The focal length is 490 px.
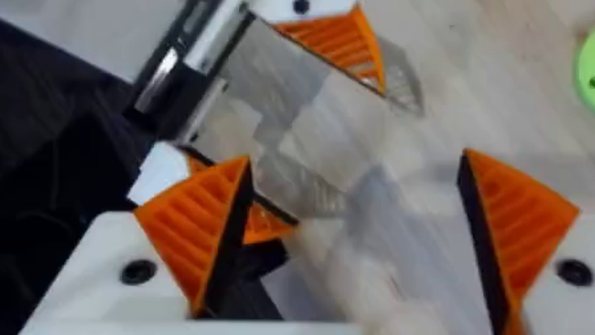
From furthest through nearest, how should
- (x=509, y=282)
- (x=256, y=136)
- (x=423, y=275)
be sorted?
(x=256, y=136), (x=423, y=275), (x=509, y=282)

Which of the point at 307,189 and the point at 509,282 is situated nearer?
the point at 509,282

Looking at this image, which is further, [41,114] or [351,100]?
[41,114]

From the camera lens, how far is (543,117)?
15.44 inches

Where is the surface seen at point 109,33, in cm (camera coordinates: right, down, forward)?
(-9.5, -6.8, 25.4)

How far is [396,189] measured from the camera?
43.6 centimetres

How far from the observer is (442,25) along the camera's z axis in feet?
1.358

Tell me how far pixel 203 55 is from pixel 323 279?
0.266m

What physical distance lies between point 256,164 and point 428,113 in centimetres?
17.1

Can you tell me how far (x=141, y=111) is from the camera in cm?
28.4

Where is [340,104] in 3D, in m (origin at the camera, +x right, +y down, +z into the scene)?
(0.040, -0.059, 0.448)

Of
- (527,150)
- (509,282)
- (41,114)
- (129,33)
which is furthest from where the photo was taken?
(41,114)

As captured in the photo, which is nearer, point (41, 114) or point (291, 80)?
point (291, 80)

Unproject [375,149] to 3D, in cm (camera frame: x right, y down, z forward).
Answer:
(7.1, -1.6, 44.0)

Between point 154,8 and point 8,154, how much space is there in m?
1.645

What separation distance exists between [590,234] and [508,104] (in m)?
0.313

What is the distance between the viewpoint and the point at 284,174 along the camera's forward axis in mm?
470

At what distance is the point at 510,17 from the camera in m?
0.396

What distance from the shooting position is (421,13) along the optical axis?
1.376ft

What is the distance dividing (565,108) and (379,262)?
210mm

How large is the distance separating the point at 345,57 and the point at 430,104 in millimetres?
168

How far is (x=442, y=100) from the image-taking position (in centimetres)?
41.8

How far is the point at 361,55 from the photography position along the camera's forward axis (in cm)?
27.8
